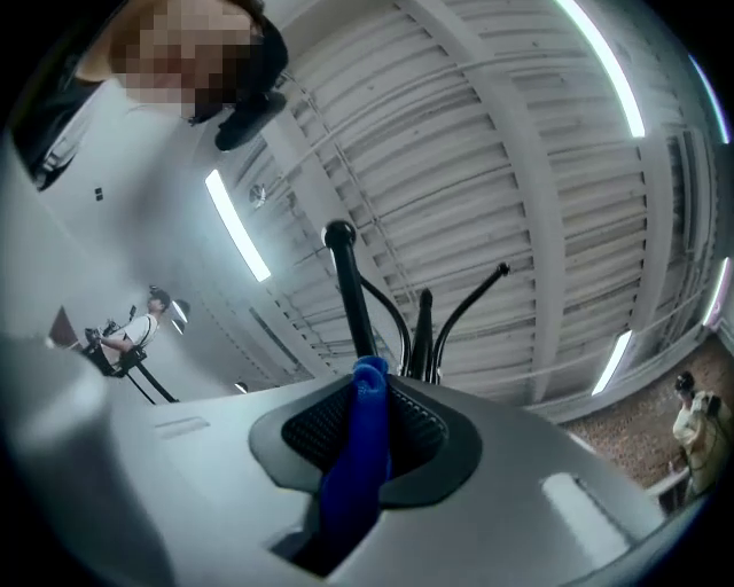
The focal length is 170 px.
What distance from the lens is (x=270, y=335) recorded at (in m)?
2.76

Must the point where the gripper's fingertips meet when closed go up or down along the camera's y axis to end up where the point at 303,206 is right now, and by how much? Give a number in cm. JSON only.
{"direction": "up", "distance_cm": 75.4}

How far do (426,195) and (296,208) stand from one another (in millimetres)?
1339

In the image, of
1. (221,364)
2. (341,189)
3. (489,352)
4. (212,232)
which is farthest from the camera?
(221,364)

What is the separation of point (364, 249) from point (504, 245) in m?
1.28

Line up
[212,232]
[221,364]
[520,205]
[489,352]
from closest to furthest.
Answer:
[520,205] → [489,352] → [212,232] → [221,364]

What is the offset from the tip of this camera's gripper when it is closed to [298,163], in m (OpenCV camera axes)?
(-0.556, -1.058, 1.016)

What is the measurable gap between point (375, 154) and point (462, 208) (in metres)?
0.86

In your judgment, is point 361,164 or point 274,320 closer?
point 361,164

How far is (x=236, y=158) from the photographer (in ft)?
5.17

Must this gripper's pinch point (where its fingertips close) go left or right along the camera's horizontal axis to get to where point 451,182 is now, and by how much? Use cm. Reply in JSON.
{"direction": "right", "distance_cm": 65.3}

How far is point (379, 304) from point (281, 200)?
158.8 cm

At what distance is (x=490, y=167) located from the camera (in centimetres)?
101.9

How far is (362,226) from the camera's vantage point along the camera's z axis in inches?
63.35

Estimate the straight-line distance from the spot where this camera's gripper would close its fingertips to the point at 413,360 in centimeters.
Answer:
15.3

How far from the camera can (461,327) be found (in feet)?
6.03

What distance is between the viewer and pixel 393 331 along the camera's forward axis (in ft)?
5.62

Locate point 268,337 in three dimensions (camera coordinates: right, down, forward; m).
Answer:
(-1.824, 0.835, 2.803)

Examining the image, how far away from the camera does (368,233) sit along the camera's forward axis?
1.62 meters

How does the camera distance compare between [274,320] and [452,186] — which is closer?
[452,186]

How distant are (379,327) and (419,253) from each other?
2.672 ft

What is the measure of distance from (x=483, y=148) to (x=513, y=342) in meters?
2.06

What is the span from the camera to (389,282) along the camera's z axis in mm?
1823

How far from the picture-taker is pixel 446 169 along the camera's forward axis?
114.1 centimetres

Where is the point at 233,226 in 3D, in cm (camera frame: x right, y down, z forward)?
(-125.0, -59.2, 128.6)

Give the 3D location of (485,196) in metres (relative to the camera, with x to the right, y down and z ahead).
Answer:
(0.923, -0.760, 1.140)

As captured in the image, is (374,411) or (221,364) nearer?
(374,411)
